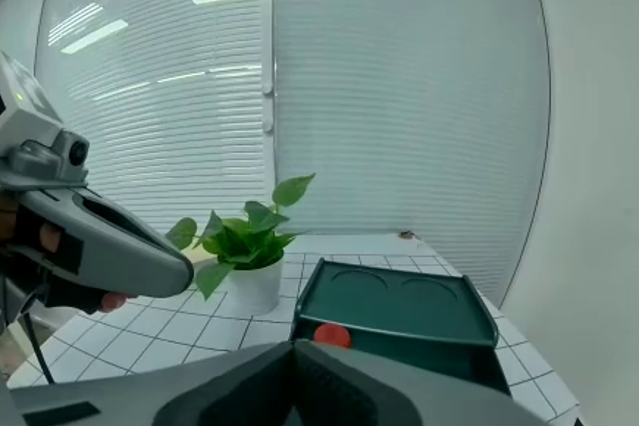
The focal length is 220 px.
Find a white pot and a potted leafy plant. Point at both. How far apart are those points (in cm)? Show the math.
White pot: at (254, 288), depth ~ 32.9 cm
Potted leafy plant: at (248, 248), depth ~ 32.0 cm
Difference across the image ~ 6.2 cm
Depth difference = 32.9 - 32.0 = 0.9 cm
Distance = sqrt(difference across the image**2 + depth difference**2) = sqrt(6.2**2 + 0.9**2) = 6.3 cm
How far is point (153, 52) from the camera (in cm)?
53.2
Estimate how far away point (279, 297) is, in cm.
40.5
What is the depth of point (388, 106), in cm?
58.7
